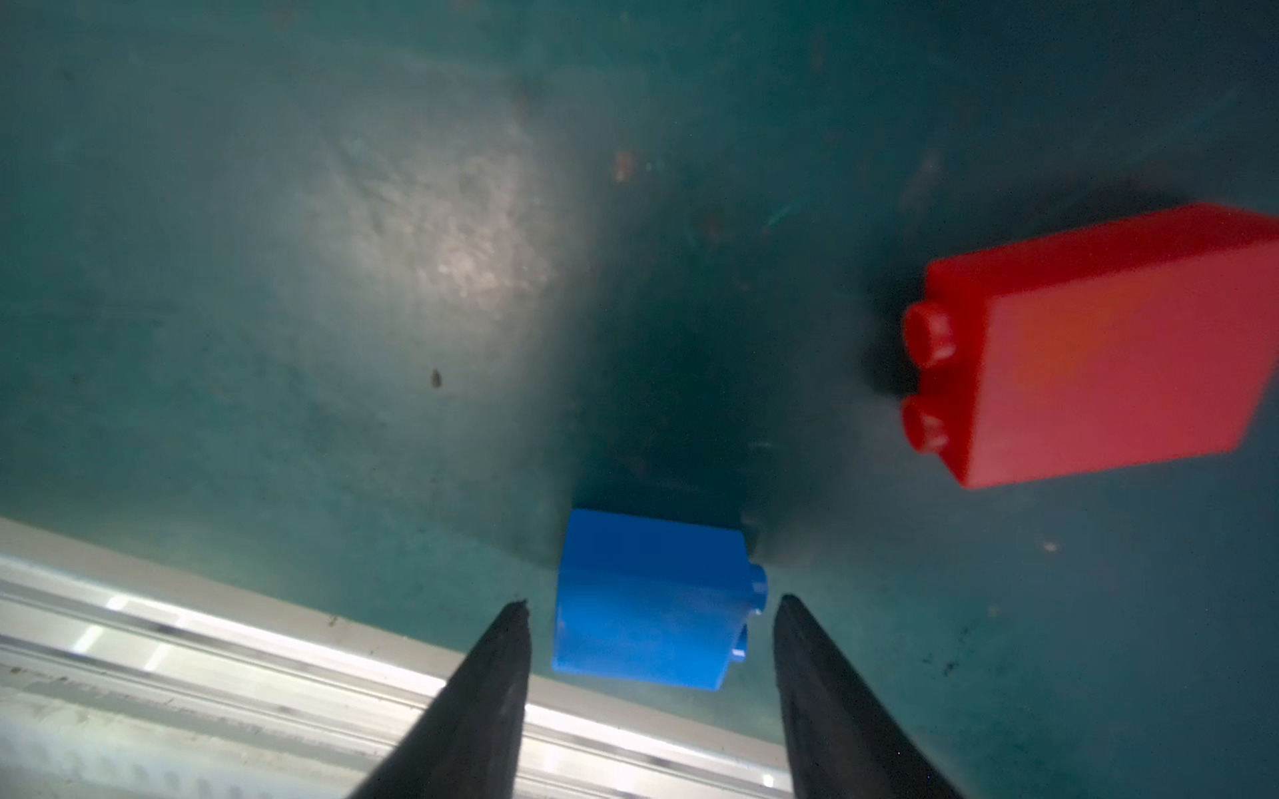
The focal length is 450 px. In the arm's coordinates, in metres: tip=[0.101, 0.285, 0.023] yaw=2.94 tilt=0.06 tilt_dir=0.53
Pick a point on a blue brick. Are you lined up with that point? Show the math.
Blue brick: pixel (643, 623)
Where the gripper would land: (639, 642)
Error right in the picture: about 0.001 m
Error up in the picture: about 0.005 m
Picture right, in the arm's axes = (cos(yaw), sin(yaw)) = (cos(2.94), sin(2.94)) = (-0.980, 0.200)
Picture up, in the arm's axes = (-sin(yaw), cos(yaw)) = (-0.200, -0.980)
Move = error right * picture right + error up * picture up = 0.001 * (-0.980, 0.200) + 0.005 * (-0.200, -0.980) = (-0.002, -0.005) m
Goal = tip + move = (0.101, 0.285) + (-0.002, -0.005) = (0.099, 0.280) m
Length of the move = sqrt((-0.002)^2 + (-0.005)^2) = 0.005 m
Lined up (within 0.02 m)? 0.005 < 0.02, so yes
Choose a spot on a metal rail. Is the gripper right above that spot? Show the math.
Metal rail: pixel (207, 664)
Where the gripper would land: (639, 642)
Error right in the picture: about -0.127 m
Error up in the picture: about -0.039 m
Picture right, in the arm's axes = (cos(yaw), sin(yaw)) = (cos(2.94), sin(2.94)) = (-0.980, 0.200)
Picture up, in the arm's axes = (-sin(yaw), cos(yaw)) = (-0.200, -0.980)
Move = error right * picture right + error up * picture up = -0.127 * (-0.980, 0.200) + (-0.039) * (-0.200, -0.980) = (0.132, 0.013) m
Goal = tip + move = (0.101, 0.285) + (0.132, 0.013) = (0.233, 0.298) m
Length of the move = sqrt(0.132^2 + 0.013^2) = 0.133 m
Lined up (within 0.02 m)? 0.133 >= 0.02, so no
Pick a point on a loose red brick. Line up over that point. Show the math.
Loose red brick: pixel (1108, 353)
Where the gripper would land: (639, 642)
Error right in the picture: about 0.069 m
Error up in the picture: about 0.062 m
Picture right, in the arm's axes = (cos(yaw), sin(yaw)) = (cos(2.94), sin(2.94)) = (-0.980, 0.200)
Picture up, in the arm's axes = (-sin(yaw), cos(yaw)) = (-0.200, -0.980)
Move = error right * picture right + error up * picture up = 0.069 * (-0.980, 0.200) + 0.062 * (-0.200, -0.980) = (-0.080, -0.047) m
Goal = tip + move = (0.101, 0.285) + (-0.080, -0.047) = (0.021, 0.238) m
Length of the move = sqrt((-0.080)^2 + (-0.047)^2) = 0.093 m
Lined up already (within 0.02 m)? 0.093 >= 0.02, so no
